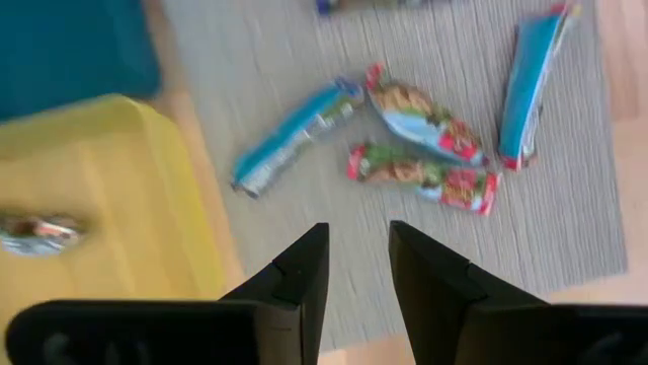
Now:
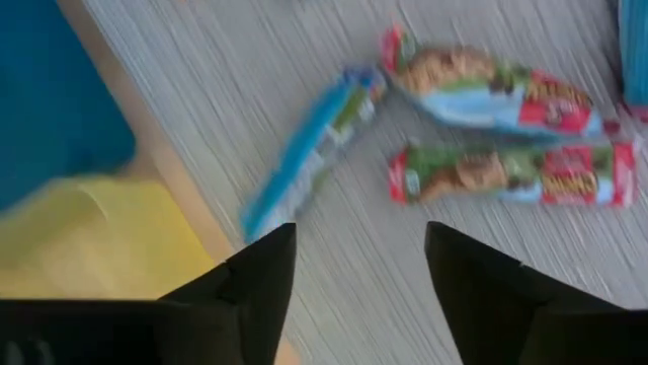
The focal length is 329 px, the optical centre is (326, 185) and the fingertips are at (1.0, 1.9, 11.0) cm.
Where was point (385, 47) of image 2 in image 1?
[369, 73]
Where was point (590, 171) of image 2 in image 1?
[472, 189]
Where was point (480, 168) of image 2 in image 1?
[408, 169]
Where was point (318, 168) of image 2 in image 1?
[304, 142]
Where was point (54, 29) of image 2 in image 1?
out of view
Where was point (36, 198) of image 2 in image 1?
[92, 102]
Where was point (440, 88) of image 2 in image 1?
[397, 110]
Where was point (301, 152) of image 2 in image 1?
[294, 127]
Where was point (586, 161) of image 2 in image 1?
[471, 181]
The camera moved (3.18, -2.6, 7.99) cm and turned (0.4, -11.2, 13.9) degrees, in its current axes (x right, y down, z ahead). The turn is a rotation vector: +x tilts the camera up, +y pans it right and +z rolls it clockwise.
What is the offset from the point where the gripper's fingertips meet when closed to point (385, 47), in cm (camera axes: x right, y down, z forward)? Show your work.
Same point in image 1: (369, 73)
Lens distortion: small
Without the rotation = (369, 73) rotated by (-0.4, 11.2, -13.9) degrees = (407, 56)
Disparity in x = 407 - 385 = 22 px
Pixels from centre = 407 - 326 = 81 px
Depth = (focal length * move right - pixels from centre * move ahead) / disparity = (329 * 3.18 - 81 * 7.99) / 22 = (1046.22 - 647.19) / 22 = 399.03 / 22 = 18.1 cm
Right of the camera = (x - centre x) * depth / focal length = (385 - 326) * 18.1 / 329 = 3.2 cm
Down from the camera = (y - centre y) * depth / focal length = (47 - 185) * 18.1 / 329 = -7.6 cm
From the fingertips = (right, down, depth) - fingertips = (3.2, -7.6, 18.1) - (1.0, 1.9, 11.0) = (2.2, -9.5, 7.1) cm
Would the fingertips close on that exact spot? no
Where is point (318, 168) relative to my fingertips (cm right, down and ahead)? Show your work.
Same point in image 1: (304, 142)
Lens distortion: small
Without the rotation = (304, 142) rotated by (-0.4, 11.2, -13.9) degrees = (358, 143)
Disparity in x = 358 - 318 = 40 px
Pixels from centre = 358 - 326 = 32 px
Depth = (focal length * move right - pixels from centre * move ahead) / disparity = (329 * 3.18 - 32 * 7.99) / 40 = (1046.22 - 255.68) / 40 = 790.54 / 40 = 19.8 cm
Right of the camera = (x - centre x) * depth / focal length = (318 - 326) * 19.8 / 329 = -0.5 cm
Down from the camera = (y - centre y) * depth / focal length = (168 - 185) * 19.8 / 329 = -1.0 cm
From the fingertips = (right, down, depth) - fingertips = (-0.5, -1.0, 19.8) - (1.0, 1.9, 11.0) = (-1.5, -2.9, 8.8) cm
Would the fingertips close on that exact spot? no
